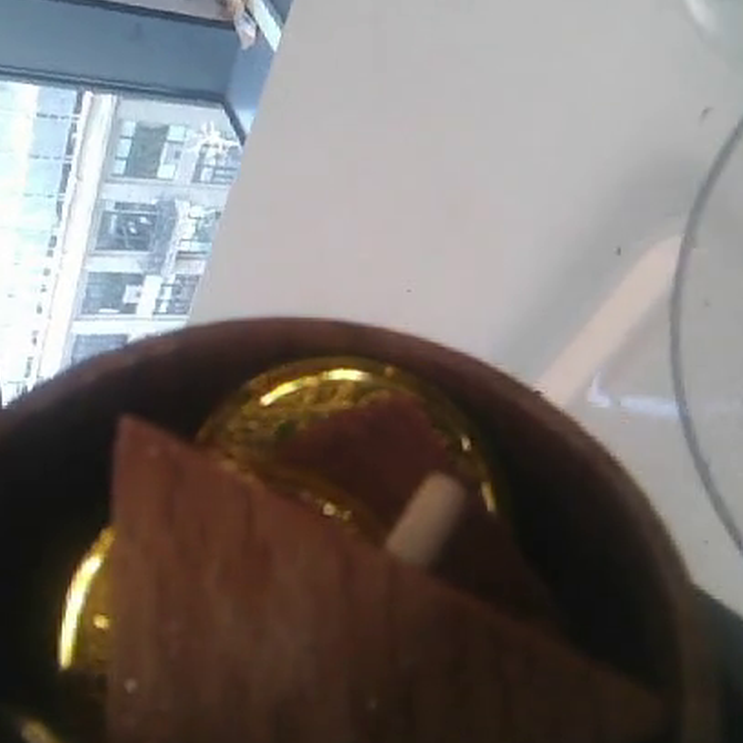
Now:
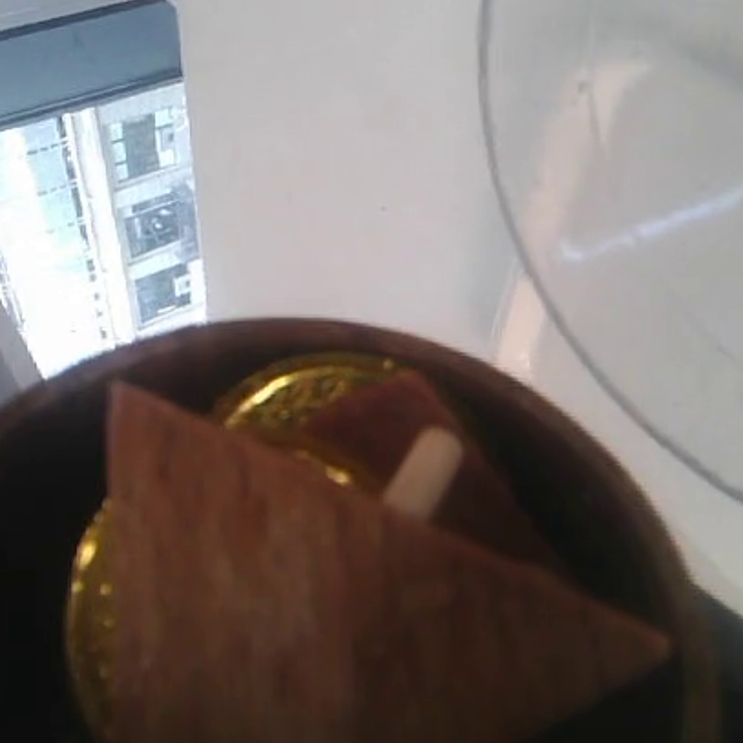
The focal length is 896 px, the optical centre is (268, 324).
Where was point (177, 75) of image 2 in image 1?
[217, 101]
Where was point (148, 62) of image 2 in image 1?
[191, 79]
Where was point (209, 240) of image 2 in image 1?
[213, 265]
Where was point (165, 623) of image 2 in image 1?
moved
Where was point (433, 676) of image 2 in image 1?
on the gripper
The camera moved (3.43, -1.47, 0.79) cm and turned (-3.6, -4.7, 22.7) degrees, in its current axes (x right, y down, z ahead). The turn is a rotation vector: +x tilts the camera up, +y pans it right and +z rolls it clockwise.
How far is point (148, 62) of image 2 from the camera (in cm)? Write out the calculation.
Same point in image 1: (191, 79)
Lens distortion: small
Corrected for the turn = (191, 79) rotated by (3.6, 4.7, -22.7) degrees = (162, 56)
Disparity in x = 162 - 148 = 14 px
Pixels from centre = 162 - 268 = -106 px
Depth = (focal length × move right - pixels from centre × move ahead) / disparity = (896 × 3.43 - (-106) × 0.79) / 14 = (3073.28 - (-83.74)) / 14 = 3157.02 / 14 = 225.5 cm
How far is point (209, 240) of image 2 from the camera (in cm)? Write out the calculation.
Same point in image 1: (213, 265)
Lens distortion: small
Corrected for the turn = (213, 265) rotated by (3.6, 4.7, -22.7) degrees = (255, 221)
Disparity in x = 255 - 209 = 46 px
Pixels from centre = 255 - 268 = -13 px
Depth = (focal length × move right - pixels from centre × move ahead) / disparity = (896 × 3.43 - (-13) × 0.79) / 46 = (3073.28 - (-10.27)) / 46 = 3083.55 / 46 = 67.0 cm
